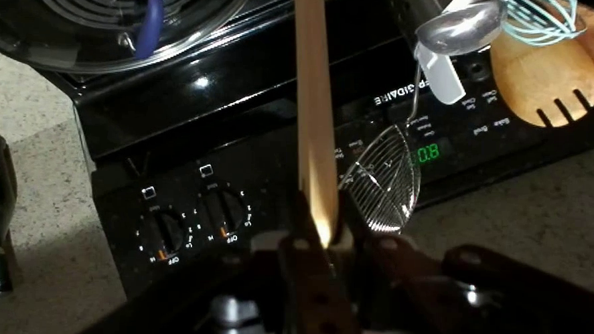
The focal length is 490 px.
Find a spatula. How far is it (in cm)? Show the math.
Pixel: (547, 76)
Opposite edges: (539, 126), (547, 46)
Size in pixels = √((547 - 539)² + (126 - 46)²) = 80 px
Actual size ≈ 6.0 cm
Depth = focal length × actual size / size in pixels = 490 × 6.0 / 80 = 36.8 cm
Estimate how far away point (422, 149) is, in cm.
53.2
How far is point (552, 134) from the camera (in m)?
0.515
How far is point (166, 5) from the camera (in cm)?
52.5
